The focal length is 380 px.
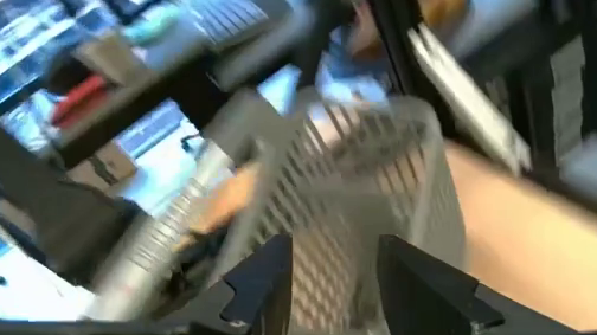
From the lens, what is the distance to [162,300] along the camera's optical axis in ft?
1.312

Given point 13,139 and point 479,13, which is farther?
point 479,13

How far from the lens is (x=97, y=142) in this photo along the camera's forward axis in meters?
0.639

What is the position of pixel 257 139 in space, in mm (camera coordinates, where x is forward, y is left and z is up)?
(222, 24, 16)

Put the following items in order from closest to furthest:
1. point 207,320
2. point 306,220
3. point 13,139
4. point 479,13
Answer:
1. point 207,320
2. point 306,220
3. point 13,139
4. point 479,13

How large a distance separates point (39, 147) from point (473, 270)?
0.661 metres

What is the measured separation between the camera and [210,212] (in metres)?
0.526

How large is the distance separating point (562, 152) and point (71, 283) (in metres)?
0.585

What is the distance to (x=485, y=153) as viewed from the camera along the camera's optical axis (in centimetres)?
37.3

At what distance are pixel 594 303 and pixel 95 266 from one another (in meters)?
0.390

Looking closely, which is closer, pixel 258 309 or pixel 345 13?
pixel 258 309

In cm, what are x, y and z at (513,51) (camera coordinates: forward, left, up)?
(44.7, -24.4, 13.2)

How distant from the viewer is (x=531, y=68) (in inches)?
17.39

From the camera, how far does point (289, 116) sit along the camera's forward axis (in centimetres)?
24.3

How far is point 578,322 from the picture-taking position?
0.804 ft

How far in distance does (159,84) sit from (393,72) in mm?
419

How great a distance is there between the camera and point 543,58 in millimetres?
441

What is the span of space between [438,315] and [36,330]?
0.061m

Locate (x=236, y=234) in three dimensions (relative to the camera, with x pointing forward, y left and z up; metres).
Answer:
(0.204, 0.034, -0.036)

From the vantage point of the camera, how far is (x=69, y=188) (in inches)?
13.43

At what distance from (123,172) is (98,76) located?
2.393m

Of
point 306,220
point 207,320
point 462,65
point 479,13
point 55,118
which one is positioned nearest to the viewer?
point 207,320

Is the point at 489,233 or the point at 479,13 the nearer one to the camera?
the point at 489,233
